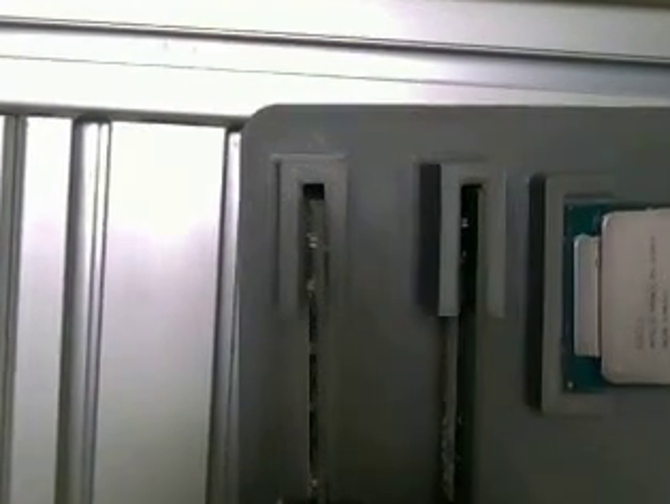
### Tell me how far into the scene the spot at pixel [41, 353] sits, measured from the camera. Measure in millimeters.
roughly 216 millimeters

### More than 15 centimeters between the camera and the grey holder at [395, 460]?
yes

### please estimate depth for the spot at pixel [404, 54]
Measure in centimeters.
roughly 22.1 centimeters

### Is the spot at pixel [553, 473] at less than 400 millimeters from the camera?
yes

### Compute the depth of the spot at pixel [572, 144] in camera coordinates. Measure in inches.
roughly 8.5 inches

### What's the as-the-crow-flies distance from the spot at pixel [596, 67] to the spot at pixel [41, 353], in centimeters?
roughly 16.5 centimeters

